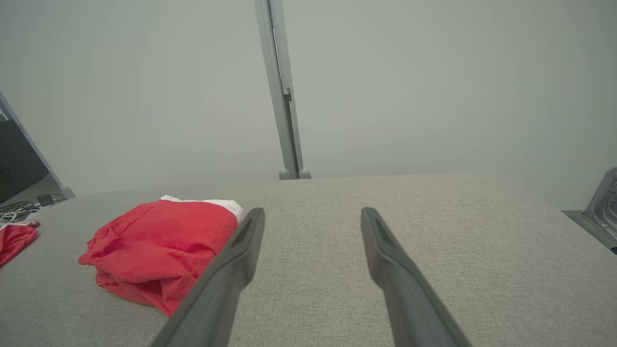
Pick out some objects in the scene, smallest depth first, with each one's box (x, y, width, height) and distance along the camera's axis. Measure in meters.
1. red cloth: [79, 200, 159, 116]; 0.251 m
2. white cloth: [160, 195, 83, 29]; 0.341 m

